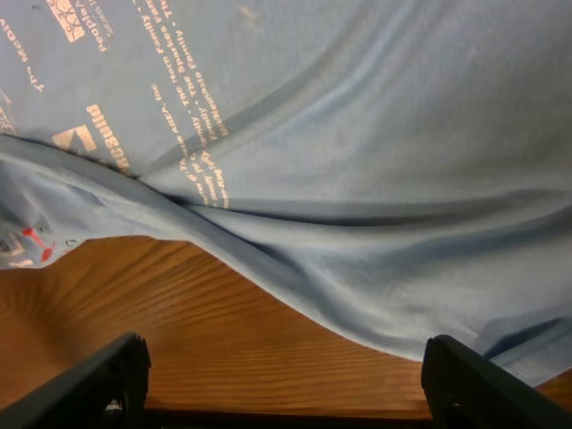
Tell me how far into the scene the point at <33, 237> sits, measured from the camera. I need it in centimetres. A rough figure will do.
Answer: 38 cm
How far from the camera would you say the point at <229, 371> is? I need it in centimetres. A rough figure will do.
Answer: 37 cm
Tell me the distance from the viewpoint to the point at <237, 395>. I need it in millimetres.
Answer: 381 mm
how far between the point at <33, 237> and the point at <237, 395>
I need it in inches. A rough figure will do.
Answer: 10 in
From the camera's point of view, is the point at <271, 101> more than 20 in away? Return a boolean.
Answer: false
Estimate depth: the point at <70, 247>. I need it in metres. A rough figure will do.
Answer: 0.36 m
